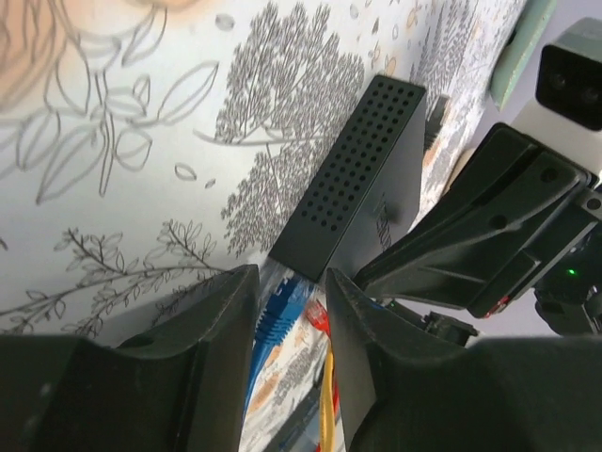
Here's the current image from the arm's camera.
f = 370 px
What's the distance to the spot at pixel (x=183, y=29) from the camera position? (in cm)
8cm.
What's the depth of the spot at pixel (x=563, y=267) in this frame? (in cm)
28cm.
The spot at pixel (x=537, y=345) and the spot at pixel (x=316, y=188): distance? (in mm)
133mm.
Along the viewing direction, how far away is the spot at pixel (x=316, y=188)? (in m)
0.16m.
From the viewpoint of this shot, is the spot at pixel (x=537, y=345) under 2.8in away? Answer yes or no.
Yes.
